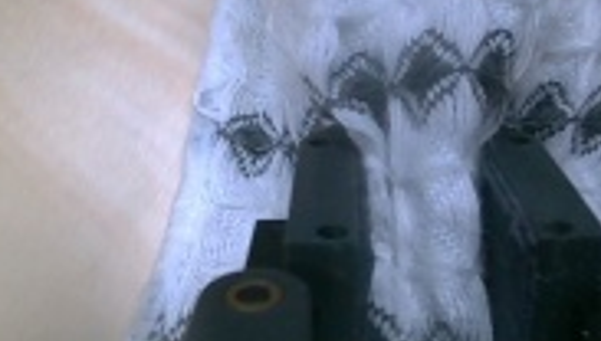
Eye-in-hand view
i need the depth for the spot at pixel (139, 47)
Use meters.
0.138

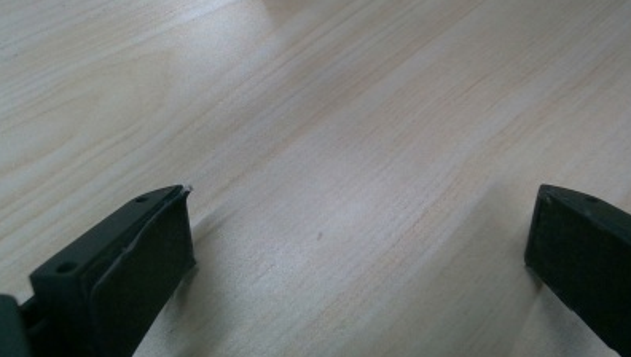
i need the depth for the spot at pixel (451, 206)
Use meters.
0.105

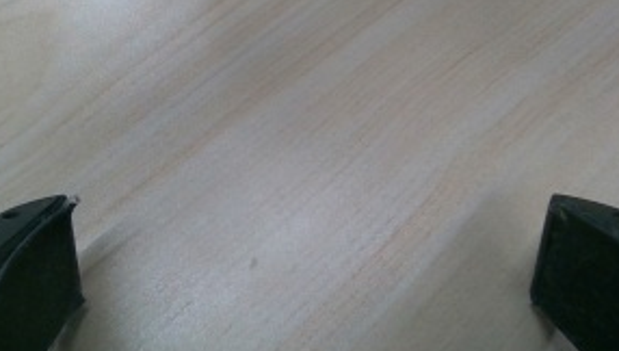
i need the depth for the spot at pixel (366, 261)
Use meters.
0.104

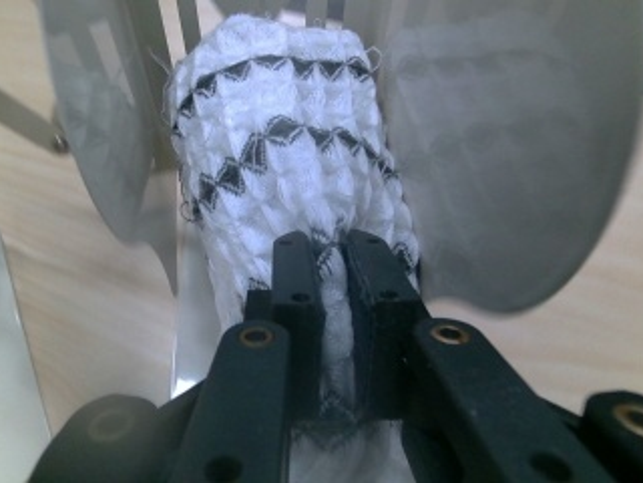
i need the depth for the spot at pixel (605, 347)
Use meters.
0.210

